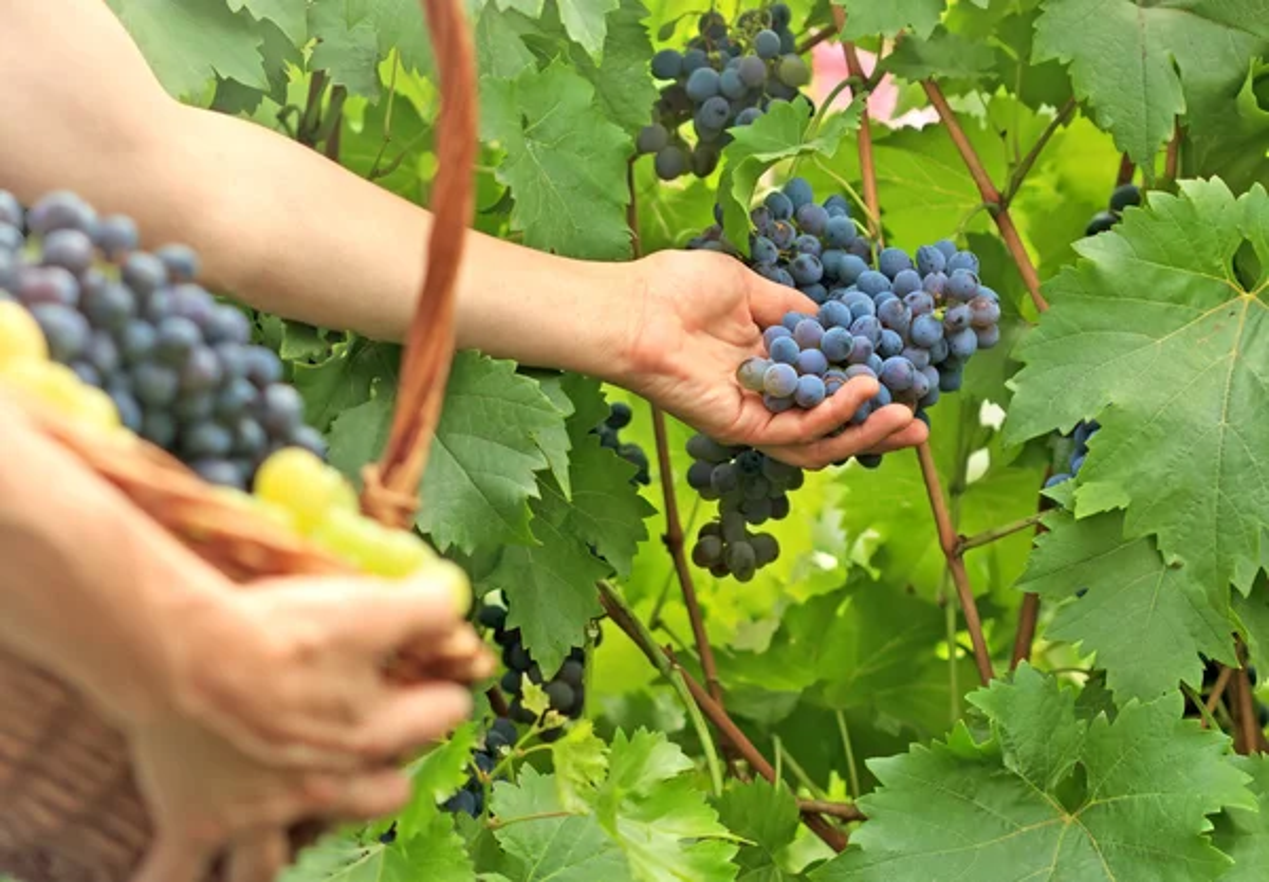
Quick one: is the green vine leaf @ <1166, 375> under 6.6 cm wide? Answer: no
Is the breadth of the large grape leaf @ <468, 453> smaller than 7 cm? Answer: no
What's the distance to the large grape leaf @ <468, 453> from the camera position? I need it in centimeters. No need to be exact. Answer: roughly 134 cm
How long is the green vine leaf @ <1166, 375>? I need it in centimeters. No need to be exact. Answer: roughly 23 cm
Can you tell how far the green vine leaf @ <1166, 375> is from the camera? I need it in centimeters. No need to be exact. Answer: roughly 141 cm
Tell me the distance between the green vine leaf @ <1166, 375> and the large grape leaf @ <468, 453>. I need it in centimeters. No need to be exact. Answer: roughly 41 cm
